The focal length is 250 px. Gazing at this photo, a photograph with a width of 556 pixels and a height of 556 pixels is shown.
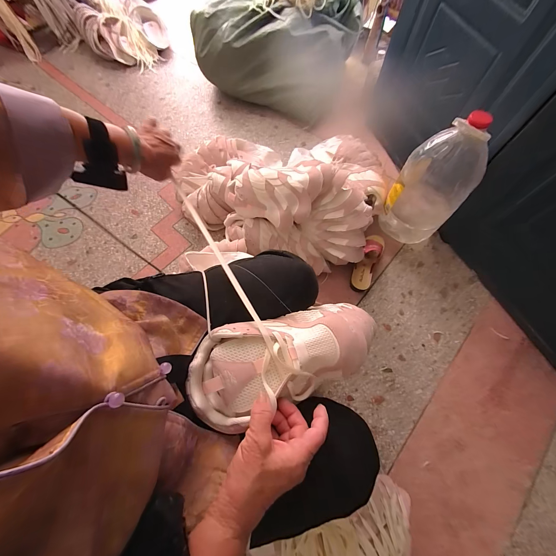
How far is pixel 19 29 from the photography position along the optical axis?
4.102ft

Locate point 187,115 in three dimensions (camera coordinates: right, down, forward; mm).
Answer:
(-431, -773, 1177)

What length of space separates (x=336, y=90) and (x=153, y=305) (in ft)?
4.067

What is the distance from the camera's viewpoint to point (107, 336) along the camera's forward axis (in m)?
0.207

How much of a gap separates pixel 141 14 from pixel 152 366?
194.3cm

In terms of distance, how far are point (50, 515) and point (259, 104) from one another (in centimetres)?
140.7

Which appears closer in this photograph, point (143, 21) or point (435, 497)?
point (435, 497)

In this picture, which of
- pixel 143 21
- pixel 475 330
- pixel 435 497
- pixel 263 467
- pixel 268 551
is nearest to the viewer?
pixel 263 467

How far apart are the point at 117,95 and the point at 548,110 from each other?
5.440ft

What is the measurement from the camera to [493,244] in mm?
796

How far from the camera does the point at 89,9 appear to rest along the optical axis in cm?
128.5

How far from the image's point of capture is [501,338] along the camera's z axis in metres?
0.779

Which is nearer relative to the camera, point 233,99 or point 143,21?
point 233,99

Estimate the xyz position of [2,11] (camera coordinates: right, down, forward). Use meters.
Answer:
(-1.310, -1.266, 1.176)

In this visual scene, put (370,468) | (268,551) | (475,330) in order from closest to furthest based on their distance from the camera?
(370,468), (268,551), (475,330)

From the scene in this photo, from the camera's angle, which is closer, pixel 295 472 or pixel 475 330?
pixel 295 472

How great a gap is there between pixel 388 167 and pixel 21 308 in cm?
123.9

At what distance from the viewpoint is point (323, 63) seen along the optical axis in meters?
1.055

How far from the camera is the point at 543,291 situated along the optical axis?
0.731 meters

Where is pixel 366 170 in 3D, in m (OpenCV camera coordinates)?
(0.309, -0.378, 0.867)

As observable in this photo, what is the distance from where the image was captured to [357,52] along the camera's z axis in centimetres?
141.1

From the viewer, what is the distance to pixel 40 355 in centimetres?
15.2

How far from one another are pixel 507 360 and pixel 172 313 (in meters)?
0.959
